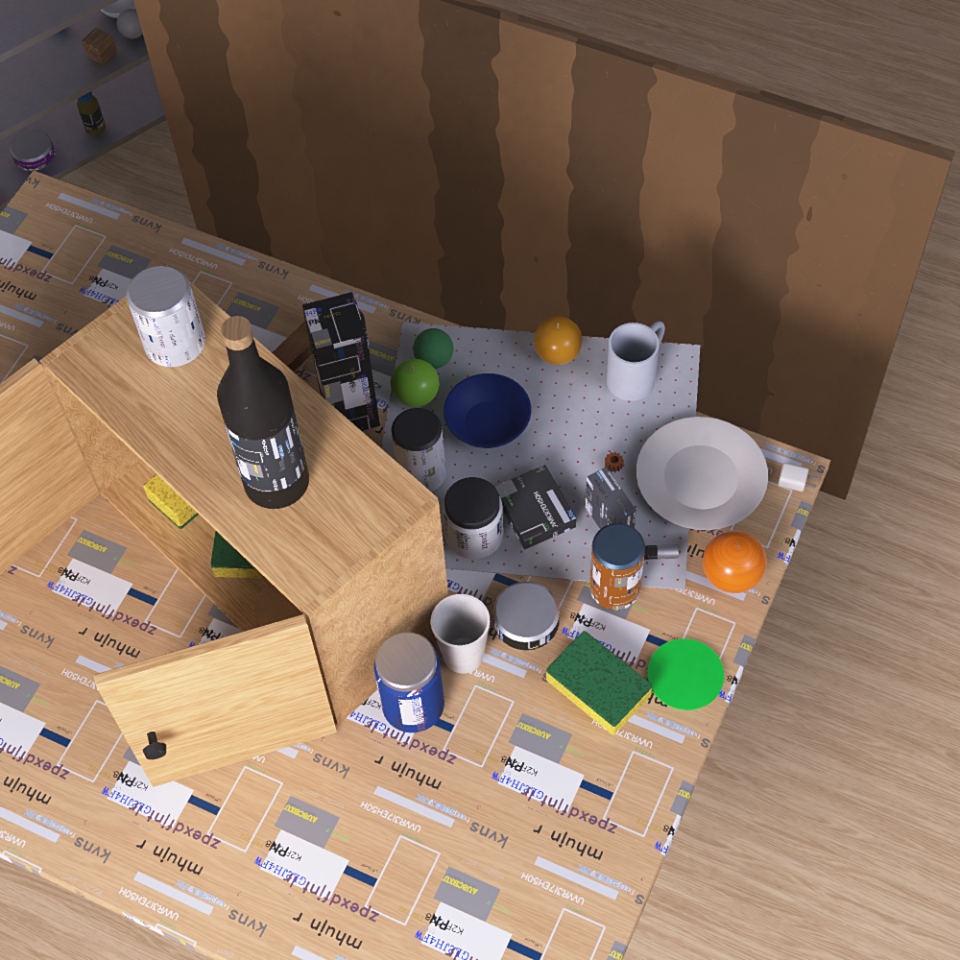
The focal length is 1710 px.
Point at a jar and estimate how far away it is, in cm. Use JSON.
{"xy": [472, 517], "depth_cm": 218.3}
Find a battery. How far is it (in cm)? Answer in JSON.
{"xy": [661, 552], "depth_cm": 223.7}
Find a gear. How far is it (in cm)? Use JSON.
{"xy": [613, 458], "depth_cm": 232.3}
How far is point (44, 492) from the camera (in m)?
2.228
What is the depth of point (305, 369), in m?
2.422
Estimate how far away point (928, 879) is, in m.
2.684
